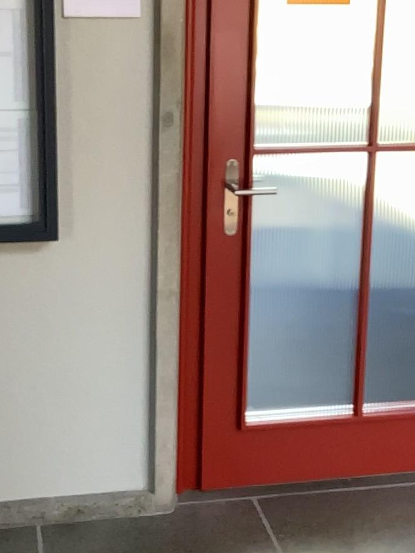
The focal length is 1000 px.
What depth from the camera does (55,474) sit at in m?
3.06

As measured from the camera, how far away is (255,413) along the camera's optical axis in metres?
3.21

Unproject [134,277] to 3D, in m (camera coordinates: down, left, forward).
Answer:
(0.00, 0.21, 2.92)

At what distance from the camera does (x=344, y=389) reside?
10.7ft

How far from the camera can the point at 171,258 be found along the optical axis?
301 cm

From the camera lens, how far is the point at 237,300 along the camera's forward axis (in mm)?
3063

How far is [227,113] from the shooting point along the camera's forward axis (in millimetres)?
2894

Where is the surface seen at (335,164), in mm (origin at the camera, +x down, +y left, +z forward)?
(-335, -384, 3005)

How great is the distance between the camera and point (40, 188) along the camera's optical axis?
2768mm

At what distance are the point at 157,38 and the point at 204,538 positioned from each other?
4.76 ft

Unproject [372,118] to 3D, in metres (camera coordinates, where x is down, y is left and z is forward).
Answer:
(-0.47, -0.50, 2.99)

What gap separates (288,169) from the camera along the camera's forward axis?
2.97 metres

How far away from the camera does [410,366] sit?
10.8ft
